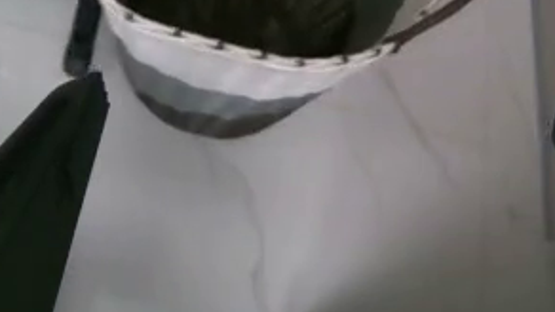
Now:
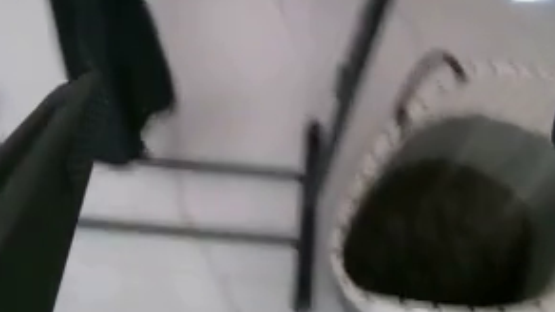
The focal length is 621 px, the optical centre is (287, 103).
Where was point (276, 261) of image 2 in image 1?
[54, 9]
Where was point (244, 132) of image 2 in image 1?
out of view
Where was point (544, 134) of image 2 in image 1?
out of view
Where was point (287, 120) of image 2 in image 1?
out of view
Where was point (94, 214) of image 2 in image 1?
out of view
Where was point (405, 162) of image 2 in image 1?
out of view
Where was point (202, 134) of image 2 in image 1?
out of view
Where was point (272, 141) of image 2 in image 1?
out of view
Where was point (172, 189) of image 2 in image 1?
out of view
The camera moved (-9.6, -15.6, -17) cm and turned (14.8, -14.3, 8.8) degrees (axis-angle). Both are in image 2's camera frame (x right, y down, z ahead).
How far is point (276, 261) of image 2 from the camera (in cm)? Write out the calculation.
Match in image 1: (54, 9)
Lens distortion: small
With the camera's turn undone = (54, 9) rotated by (-14.8, 14.3, -8.8) degrees = (220, 194)
Disparity in y = 194 − 261 = -67 px
Pixels from centre = 194 − 103 = 91 px
Depth = (focal length × move down − pixels from centre × move ahead) / disparity = (621 × (-15.6) − 91 × (-17)) / (-67) = (-9687.6 − (-1547)) / (-67) = -8140.6 / (-67) = 121.5 cm
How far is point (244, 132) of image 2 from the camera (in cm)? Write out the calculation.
Match in image 1: out of view, so can't triangulate
Estimated depth ≈ 133.8 cm
